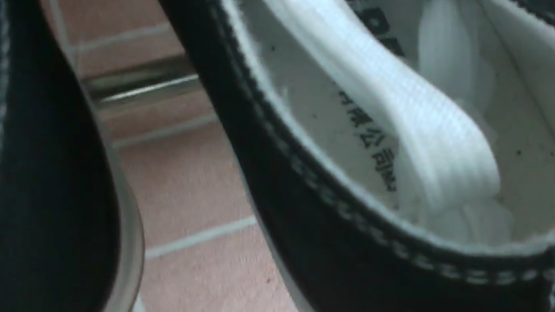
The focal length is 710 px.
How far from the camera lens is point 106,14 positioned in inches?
10.09

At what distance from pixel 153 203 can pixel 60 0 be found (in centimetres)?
8.0

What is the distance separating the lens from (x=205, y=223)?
0.23 m

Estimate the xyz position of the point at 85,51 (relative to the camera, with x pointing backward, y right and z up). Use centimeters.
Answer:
(-25.1, -6.4, 3.5)

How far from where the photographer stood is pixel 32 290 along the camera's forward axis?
0.10 m

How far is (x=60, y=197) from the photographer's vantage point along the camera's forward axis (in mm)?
106

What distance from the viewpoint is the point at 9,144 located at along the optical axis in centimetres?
9.2

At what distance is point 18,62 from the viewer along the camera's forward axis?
9.7 cm

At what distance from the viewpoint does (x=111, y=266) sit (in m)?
0.13

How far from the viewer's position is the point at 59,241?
107mm

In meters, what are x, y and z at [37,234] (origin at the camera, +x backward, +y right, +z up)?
(-0.100, -0.032, -0.011)

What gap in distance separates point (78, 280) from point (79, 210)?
1.2 centimetres

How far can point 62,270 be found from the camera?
0.360 feet

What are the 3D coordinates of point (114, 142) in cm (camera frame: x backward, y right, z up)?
(-24.3, -5.3, 0.4)
